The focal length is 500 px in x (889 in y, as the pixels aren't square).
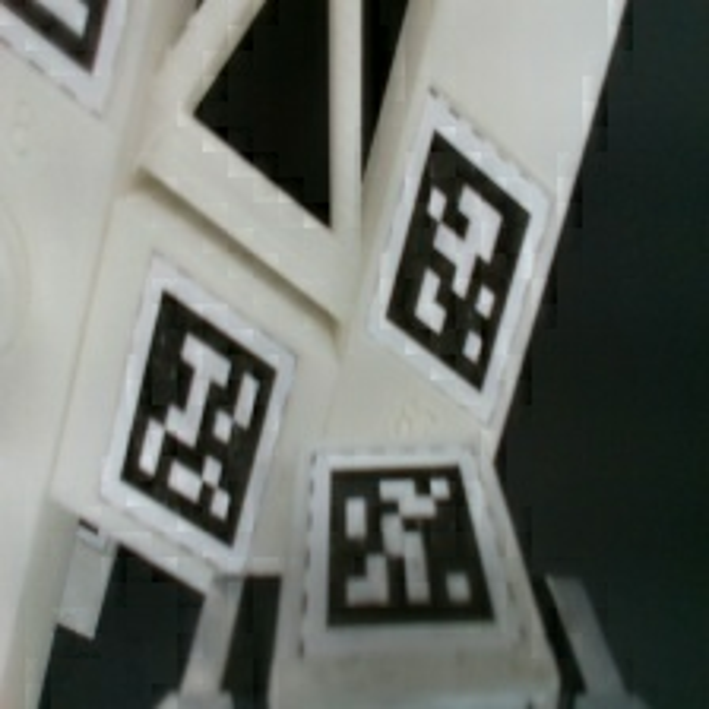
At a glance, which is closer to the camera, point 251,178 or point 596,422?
point 251,178

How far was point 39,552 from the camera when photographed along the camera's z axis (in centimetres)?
8.9

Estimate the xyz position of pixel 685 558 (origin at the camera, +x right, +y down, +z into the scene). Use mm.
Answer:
(132, 48, 203)

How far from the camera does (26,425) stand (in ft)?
0.271

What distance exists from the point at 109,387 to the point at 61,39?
1.23 inches

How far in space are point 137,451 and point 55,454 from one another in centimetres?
1.3

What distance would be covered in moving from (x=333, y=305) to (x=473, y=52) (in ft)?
0.112

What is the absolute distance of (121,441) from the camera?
0.085 meters

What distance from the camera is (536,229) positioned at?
0.089m

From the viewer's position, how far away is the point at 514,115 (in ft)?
0.284

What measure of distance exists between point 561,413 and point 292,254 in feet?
0.442

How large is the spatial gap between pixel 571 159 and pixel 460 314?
25mm

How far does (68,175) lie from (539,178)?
0.078m

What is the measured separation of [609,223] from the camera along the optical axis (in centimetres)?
18.2

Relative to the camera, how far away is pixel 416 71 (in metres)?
0.085

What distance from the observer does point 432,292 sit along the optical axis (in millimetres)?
89

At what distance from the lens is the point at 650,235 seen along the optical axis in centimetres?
18.3

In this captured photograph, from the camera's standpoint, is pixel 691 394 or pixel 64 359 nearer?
pixel 64 359

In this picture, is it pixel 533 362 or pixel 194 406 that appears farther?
pixel 533 362

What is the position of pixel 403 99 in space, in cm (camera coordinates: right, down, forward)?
(0.8, -2.5, 8.8)

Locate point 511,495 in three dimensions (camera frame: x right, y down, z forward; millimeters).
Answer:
(58, 31, 191)
